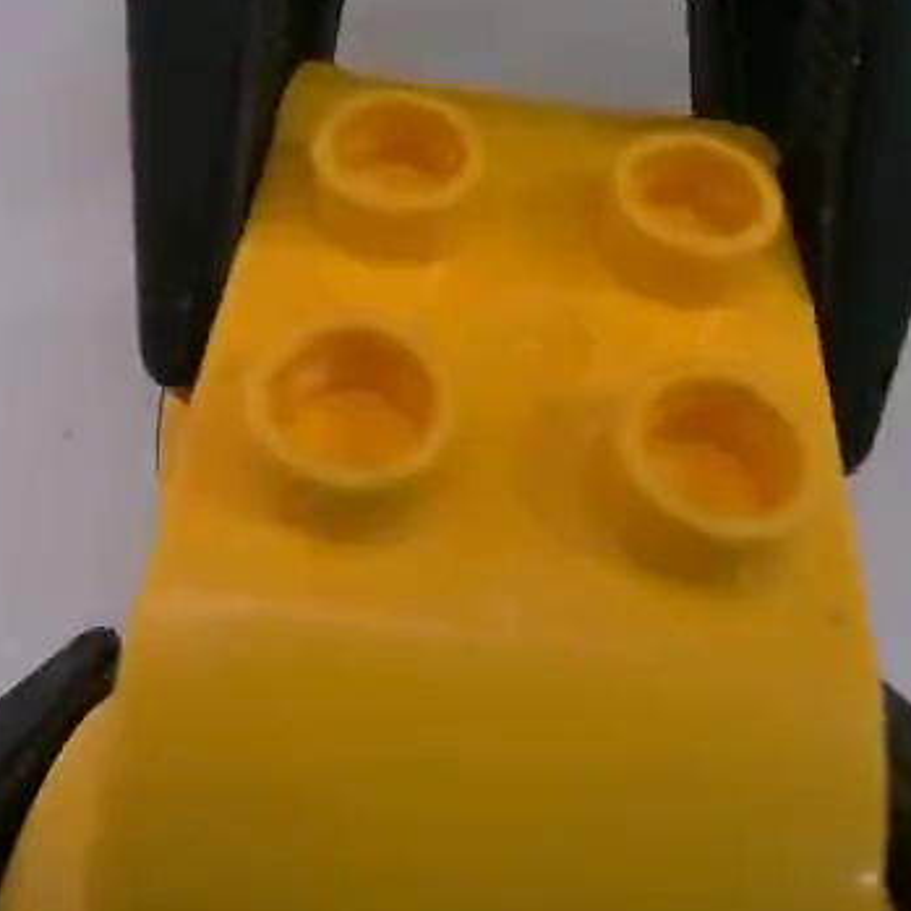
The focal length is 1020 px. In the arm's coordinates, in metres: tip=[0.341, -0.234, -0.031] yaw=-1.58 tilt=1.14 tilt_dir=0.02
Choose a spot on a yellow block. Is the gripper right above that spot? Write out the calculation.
Yellow block: pixel (502, 643)
Going straight down, the gripper lands at: (445, 682)
Error right in the picture: about 0.005 m
Error up in the picture: about -0.014 m, ignoring height (the point only appears above the landing spot because of the viewpoint)
Picture right, in the arm's axes = (cos(yaw), sin(yaw)) = (cos(-1.58), sin(-1.58)) = (-0.009, -1.000)
Picture up, in the arm's axes = (-sin(yaw), cos(yaw)) = (1.000, -0.009)
Move = error right * picture right + error up * picture up = 0.005 * (-0.009, -1.000) + (-0.014) * (1.000, -0.009) = (-0.014, -0.005) m
Target = tip + move = (0.341, -0.234) + (-0.014, -0.005) = (0.327, -0.239) m
Distance to move = sqrt((-0.014)^2 + (-0.005)^2) = 0.015 m
Lined up (within 0.02 m)? 0.015 < 0.02, so yes
